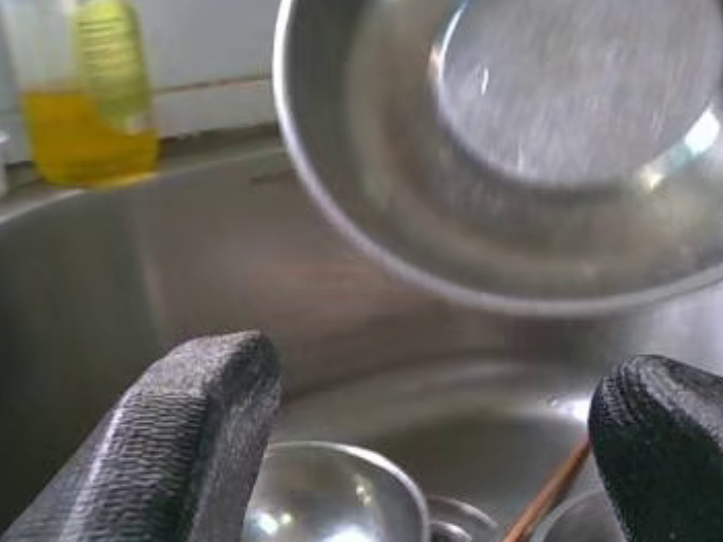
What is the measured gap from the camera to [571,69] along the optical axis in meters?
0.275

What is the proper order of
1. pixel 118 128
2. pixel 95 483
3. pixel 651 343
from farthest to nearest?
1. pixel 651 343
2. pixel 118 128
3. pixel 95 483

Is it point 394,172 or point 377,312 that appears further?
point 377,312

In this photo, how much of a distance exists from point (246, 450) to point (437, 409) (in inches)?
19.31

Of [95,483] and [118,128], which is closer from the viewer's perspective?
[95,483]

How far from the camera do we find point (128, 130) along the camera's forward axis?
46.6cm

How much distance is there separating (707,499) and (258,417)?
0.156 ft

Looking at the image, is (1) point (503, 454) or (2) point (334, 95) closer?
(2) point (334, 95)

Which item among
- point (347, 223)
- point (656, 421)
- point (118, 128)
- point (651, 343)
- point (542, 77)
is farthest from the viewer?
point (651, 343)

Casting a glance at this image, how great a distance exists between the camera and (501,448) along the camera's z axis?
0.547 meters

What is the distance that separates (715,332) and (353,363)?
0.229 metres

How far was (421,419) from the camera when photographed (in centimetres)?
56.3

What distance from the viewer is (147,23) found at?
51.6cm

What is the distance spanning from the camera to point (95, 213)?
0.462m

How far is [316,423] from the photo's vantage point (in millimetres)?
546

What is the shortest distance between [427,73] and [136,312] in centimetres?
25.9

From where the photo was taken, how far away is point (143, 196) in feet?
1.575

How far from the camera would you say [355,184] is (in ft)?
0.852

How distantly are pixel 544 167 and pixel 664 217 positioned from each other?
0.136 feet

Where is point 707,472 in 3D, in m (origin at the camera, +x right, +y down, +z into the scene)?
(0.031, 0.018, 0.074)

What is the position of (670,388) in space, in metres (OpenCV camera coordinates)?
(0.033, 0.012, 0.087)

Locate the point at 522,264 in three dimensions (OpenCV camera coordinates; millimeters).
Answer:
(49, -2, 253)

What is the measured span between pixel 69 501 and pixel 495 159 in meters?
0.228
